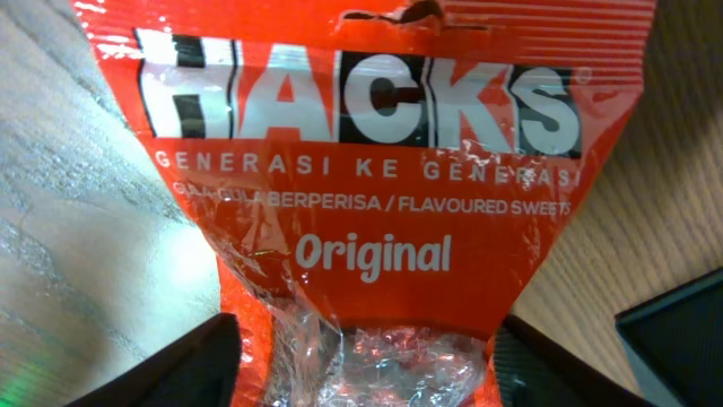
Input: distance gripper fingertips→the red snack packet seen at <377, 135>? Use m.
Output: The fingertips are 0.055 meters from the red snack packet seen at <377, 135>.
